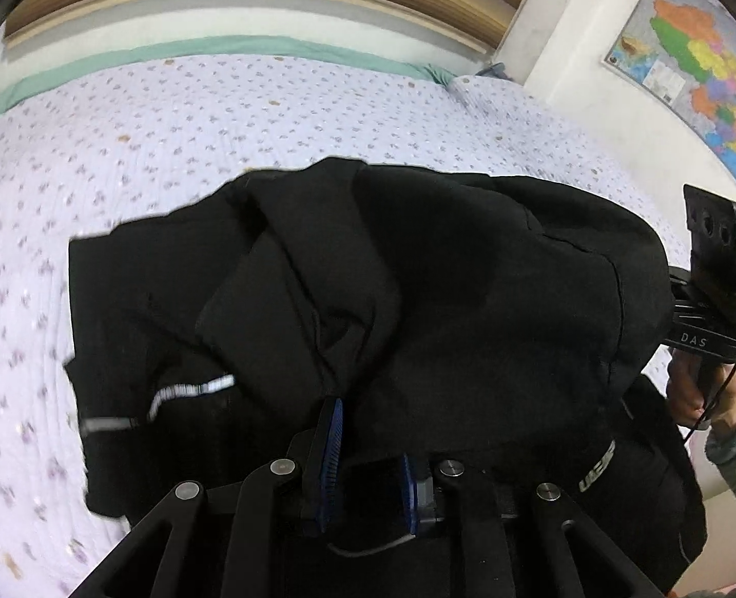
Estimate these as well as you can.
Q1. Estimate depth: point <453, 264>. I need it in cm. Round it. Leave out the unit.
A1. 14

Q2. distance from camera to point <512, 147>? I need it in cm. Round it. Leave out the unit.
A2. 67

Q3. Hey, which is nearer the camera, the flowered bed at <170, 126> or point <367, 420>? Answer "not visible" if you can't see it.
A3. point <367, 420>

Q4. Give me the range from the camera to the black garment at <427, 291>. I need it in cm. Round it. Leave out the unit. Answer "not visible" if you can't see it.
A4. 14

